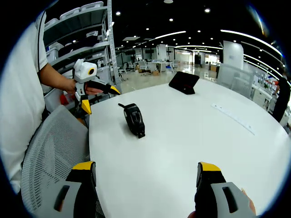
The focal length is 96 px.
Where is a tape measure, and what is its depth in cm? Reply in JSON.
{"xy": [135, 119], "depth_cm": 28.8}
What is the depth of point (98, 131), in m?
0.336
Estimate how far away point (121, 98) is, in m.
0.568
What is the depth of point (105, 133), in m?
0.323
